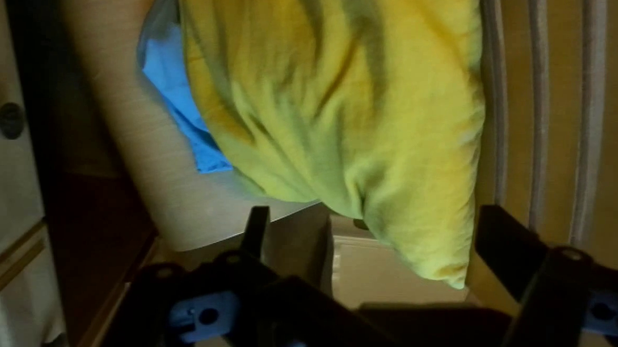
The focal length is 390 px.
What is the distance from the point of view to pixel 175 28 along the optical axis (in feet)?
1.41

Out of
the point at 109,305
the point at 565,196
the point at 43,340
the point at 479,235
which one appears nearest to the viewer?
the point at 479,235

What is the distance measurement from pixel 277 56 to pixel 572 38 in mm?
217

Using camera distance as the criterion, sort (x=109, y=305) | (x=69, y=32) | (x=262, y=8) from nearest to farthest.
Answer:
1. (x=262, y=8)
2. (x=69, y=32)
3. (x=109, y=305)

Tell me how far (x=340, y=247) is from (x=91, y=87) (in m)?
0.67

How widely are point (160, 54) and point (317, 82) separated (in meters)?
0.21

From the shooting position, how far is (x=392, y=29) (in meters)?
0.28

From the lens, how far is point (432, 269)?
37.4 cm

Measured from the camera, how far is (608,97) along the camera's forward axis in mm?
225

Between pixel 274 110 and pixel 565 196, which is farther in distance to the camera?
pixel 274 110

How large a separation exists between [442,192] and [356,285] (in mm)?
764

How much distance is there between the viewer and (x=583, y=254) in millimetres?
117

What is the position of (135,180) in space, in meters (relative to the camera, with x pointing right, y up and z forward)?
(-0.282, -0.011, 0.625)

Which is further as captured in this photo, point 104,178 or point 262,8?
point 104,178

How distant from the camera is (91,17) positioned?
1.704ft

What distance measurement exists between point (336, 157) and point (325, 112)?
0.153 ft

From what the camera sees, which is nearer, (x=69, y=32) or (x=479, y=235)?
(x=479, y=235)

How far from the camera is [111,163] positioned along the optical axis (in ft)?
3.23

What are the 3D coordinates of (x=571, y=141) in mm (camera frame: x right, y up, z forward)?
(174, 21, 258)

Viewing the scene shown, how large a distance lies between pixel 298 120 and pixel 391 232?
136mm

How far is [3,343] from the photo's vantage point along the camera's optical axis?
0.37 meters

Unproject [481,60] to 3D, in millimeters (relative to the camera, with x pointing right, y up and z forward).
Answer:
(140, 92, 315)

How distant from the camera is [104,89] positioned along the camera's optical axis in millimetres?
556
